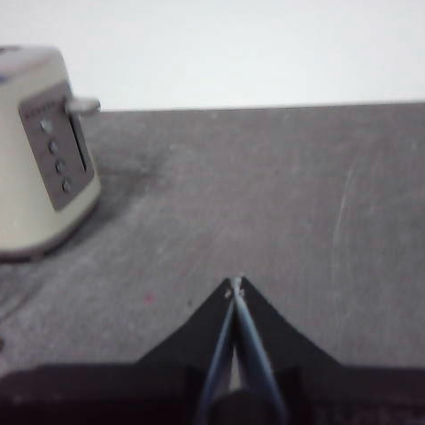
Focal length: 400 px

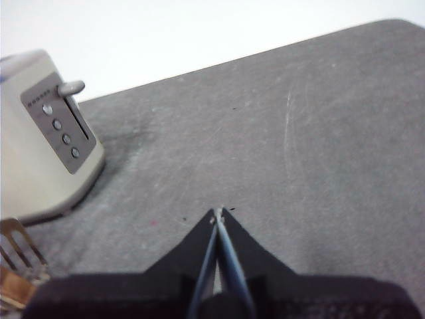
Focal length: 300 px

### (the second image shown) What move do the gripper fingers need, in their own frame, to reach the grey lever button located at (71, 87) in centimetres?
My fingers reach the grey lever button located at (71, 87) once I move 18.0 centimeters left, 1.9 centimeters up and 27.5 centimeters forward.

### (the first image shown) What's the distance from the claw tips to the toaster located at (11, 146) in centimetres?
Straight-line range from the fingertips to the toaster located at (11, 146): 29.4 centimeters.

